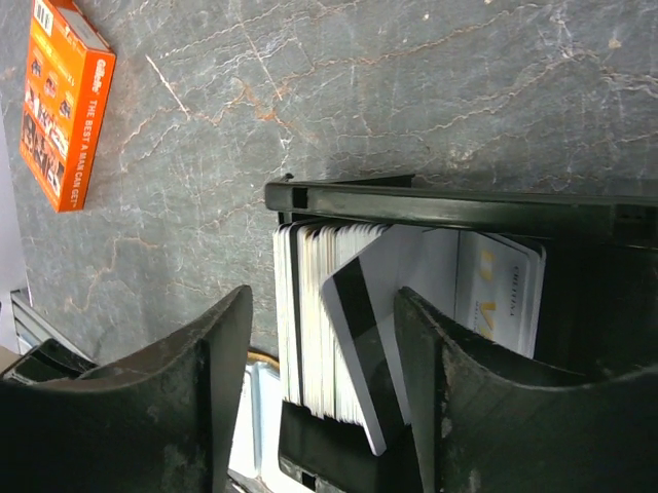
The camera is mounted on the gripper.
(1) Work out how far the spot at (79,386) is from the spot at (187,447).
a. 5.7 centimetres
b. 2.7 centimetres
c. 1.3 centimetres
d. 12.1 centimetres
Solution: b
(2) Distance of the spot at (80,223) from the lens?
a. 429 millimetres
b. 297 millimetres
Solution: a
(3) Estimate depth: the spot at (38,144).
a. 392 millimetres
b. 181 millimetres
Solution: a
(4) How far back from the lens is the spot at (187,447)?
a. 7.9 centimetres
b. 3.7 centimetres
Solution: a
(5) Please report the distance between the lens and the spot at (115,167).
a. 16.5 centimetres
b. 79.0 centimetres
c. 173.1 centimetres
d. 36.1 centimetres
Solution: d
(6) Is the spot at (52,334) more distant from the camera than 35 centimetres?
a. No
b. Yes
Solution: b
